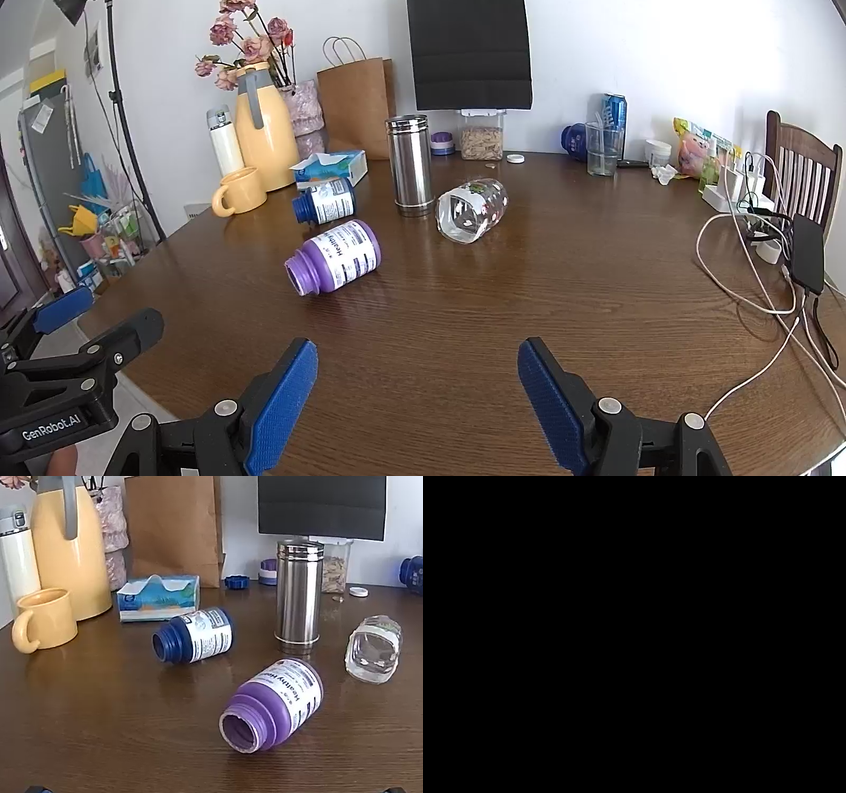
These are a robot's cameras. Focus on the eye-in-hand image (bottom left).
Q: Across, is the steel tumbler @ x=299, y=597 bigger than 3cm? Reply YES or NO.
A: YES
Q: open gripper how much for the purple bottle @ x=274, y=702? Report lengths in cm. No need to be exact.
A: About 6cm.
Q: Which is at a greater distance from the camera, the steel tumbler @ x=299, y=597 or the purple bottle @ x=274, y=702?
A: The steel tumbler lies farther out.
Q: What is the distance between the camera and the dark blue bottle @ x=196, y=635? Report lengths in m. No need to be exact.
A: The depth is 0.45m.
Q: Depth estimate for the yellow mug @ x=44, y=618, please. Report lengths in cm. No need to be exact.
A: Somewhere near 53cm.
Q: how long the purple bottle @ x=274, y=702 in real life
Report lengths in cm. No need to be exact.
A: 11cm.
